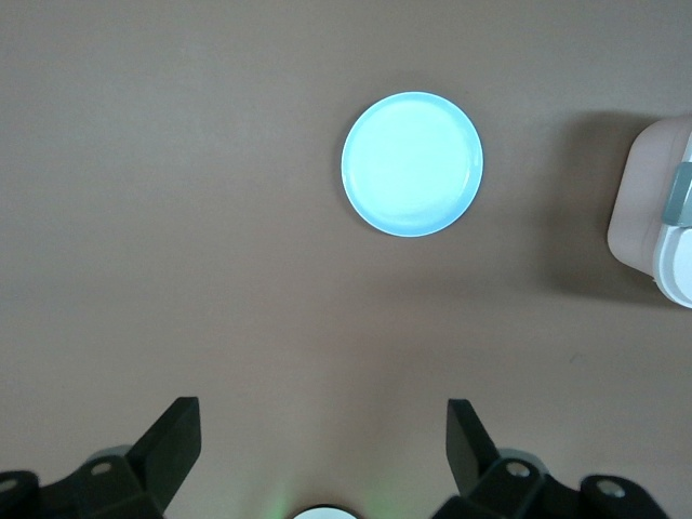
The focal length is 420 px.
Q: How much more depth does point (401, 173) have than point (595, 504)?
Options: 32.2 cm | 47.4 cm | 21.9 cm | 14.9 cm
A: 47.4 cm
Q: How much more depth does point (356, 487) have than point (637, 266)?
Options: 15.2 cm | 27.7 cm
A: 15.2 cm
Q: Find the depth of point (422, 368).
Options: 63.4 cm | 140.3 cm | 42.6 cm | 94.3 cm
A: 63.4 cm
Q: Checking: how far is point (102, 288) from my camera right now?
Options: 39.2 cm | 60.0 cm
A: 60.0 cm
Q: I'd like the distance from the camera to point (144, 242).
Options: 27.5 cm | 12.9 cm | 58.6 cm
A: 58.6 cm
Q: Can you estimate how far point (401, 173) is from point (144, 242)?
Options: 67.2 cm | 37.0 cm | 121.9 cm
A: 37.0 cm
